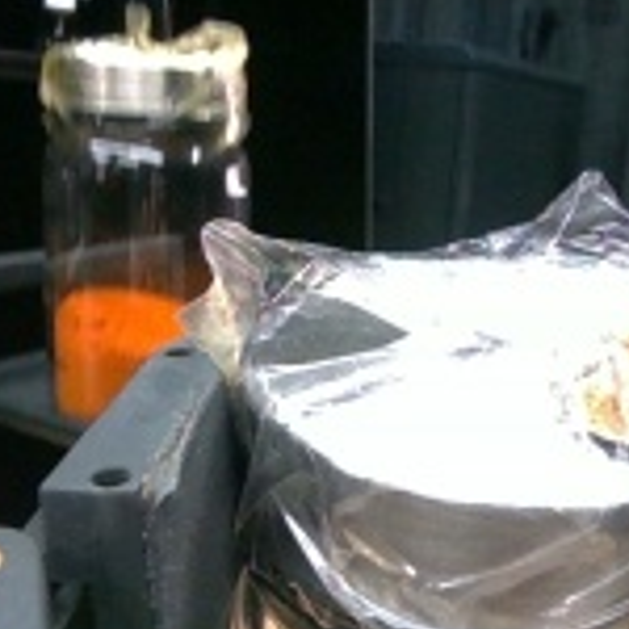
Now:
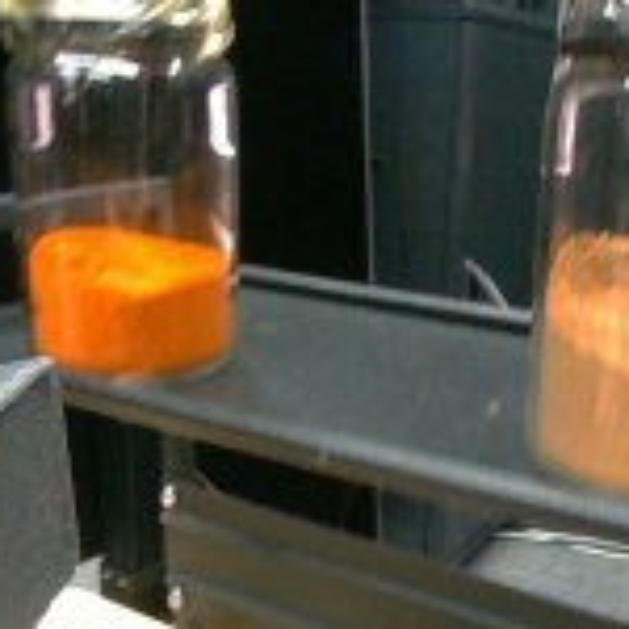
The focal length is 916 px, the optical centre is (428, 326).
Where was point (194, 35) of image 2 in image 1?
[216, 128]
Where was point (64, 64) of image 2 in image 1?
[97, 151]
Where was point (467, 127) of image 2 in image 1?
[467, 172]
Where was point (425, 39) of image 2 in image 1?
[429, 85]
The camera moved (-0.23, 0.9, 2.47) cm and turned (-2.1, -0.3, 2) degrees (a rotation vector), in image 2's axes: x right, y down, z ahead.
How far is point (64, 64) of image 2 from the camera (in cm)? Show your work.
Match in image 1: (97, 151)
Lens distortion: small
Without the rotation = (97, 151) rotated by (2.1, 0.3, -2) degrees = (93, 128)
Shift in y = 128 − 64 = 64 px
Pixels from centre = 128 − 326 = -198 px
Depth = (focal length × move down − pixels from centre × move ahead) ÷ shift = (916 × 0.9 − (-198) × 2.47) ÷ 64 = (824.4 − (-489.06)) ÷ 64 = 1313.46 ÷ 64 = 20.5 cm
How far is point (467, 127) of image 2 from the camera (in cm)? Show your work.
Match in image 1: (467, 172)
Lens distortion: small
Without the rotation = (467, 172) rotated by (2.1, 0.3, -2) degrees = (466, 136)
Shift in y = 136 − 127 = 9 px, too small to triangulate
Depth by eye ≈ 166.1 cm
